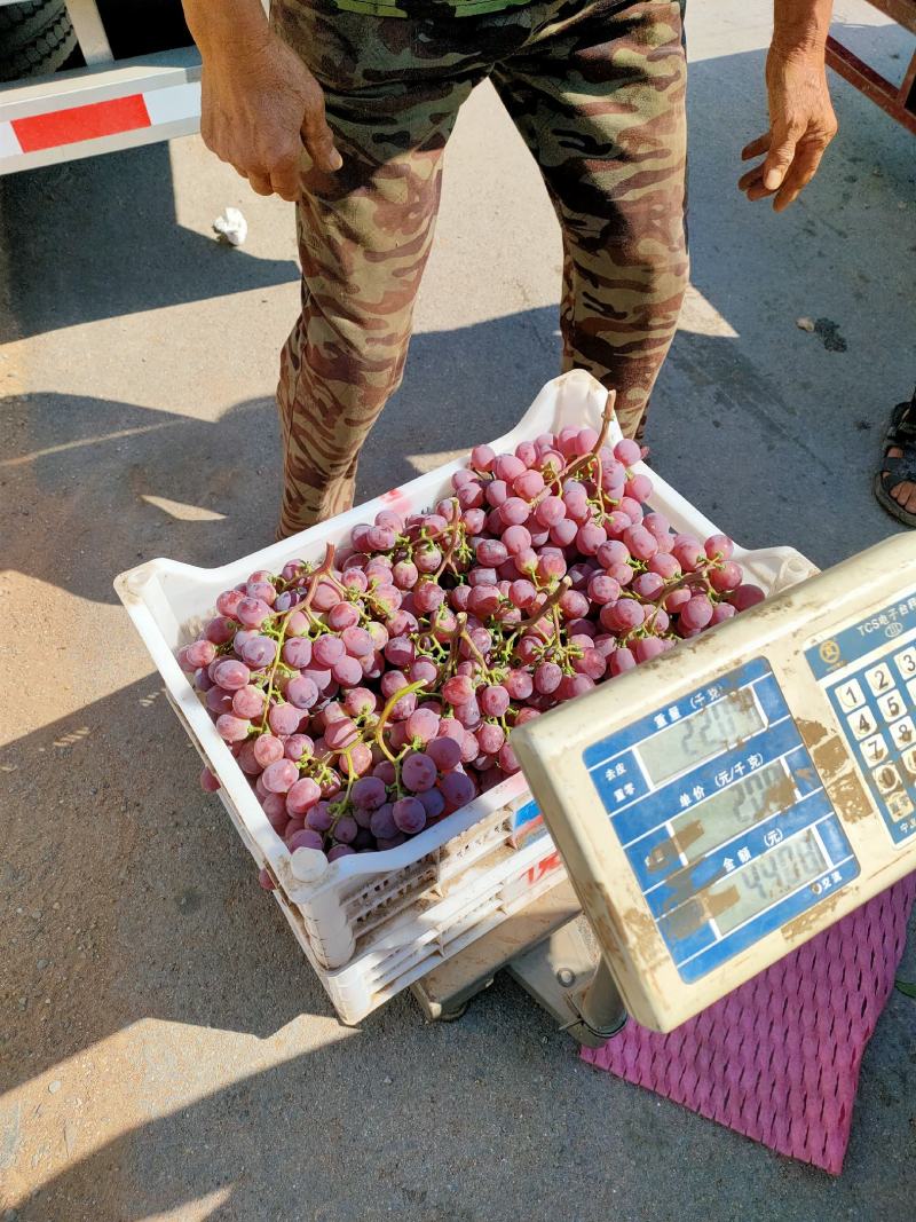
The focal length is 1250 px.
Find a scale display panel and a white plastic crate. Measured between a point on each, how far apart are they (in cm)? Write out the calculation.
Scale display panel: pixel (721, 817), depth ≈ 69.0 cm
White plastic crate: pixel (452, 854), depth ≈ 93.5 cm
Difference across the image ≈ 16.5 cm
Depth difference = 93.5 - 69.0 = 24.5 cm
Total distance = √(difference across the image² + depth difference²) = √(16.5² + 24.5²) = 29.5 cm
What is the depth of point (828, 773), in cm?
71.1
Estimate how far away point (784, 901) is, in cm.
69.7
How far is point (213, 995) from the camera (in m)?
1.199
